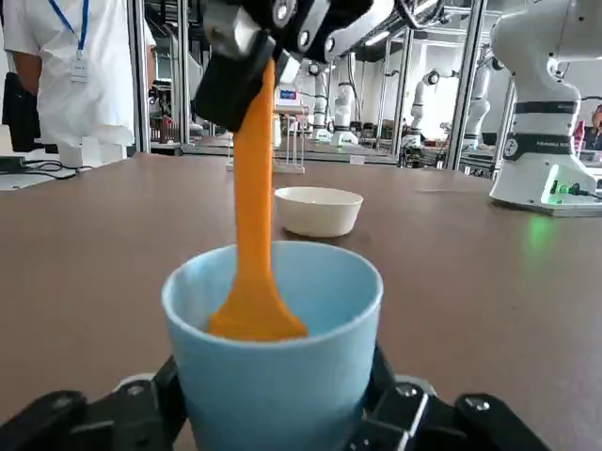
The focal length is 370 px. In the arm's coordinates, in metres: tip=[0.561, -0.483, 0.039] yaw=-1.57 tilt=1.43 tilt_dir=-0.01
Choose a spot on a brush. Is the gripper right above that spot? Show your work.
Brush: at (251, 226)
Where the gripper would land: (283, 348)
Gap right in the image ≈ -0.011 m
Gap up in the image ≈ -0.019 m (as if seen from straight overhead; perspective puts the point's pixel above the landing spot)
Image right, in the arm's axes = (cos(yaw), sin(yaw)) = (cos(-1.57), sin(-1.57)) = (0.001, -1.000)
Image up, in the arm's axes = (-sin(yaw), cos(yaw)) = (1.000, 0.001)
Move = gap right * image right + gap up * image up = -0.011 * (0.001, -1.000) + (-0.019) * (1.000, 0.001) = (-0.019, 0.011) m
Goal = tip + move = (0.561, -0.483) + (-0.019, 0.011) = (0.542, -0.472) m
Length of the move = sqrt((-0.019)^2 + 0.011^2) = 0.022 m
Lined up (within 0.02 m)? 0.022 >= 0.02, so no
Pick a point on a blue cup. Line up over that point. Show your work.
Blue cup: at (272, 348)
Where the gripper would land: (283, 348)
Gap right in the image ≈ 0.000 m
Gap up in the image ≈ -0.059 m
Image right, in the arm's axes = (cos(yaw), sin(yaw)) = (cos(-1.57), sin(-1.57)) = (0.001, -1.000)
Image up, in the arm's axes = (-sin(yaw), cos(yaw)) = (1.000, 0.001)
Move = gap right * image right + gap up * image up = 0.000 * (0.001, -1.000) + (-0.059) * (1.000, 0.001) = (-0.059, 0.000) m
Goal = tip + move = (0.561, -0.483) + (-0.059, 0.000) = (0.502, -0.483) m
Length of the move = sqrt((-0.059)^2 + 0.000^2) = 0.059 m
Already lined up (within 0.02 m)? 0.059 >= 0.02, so no
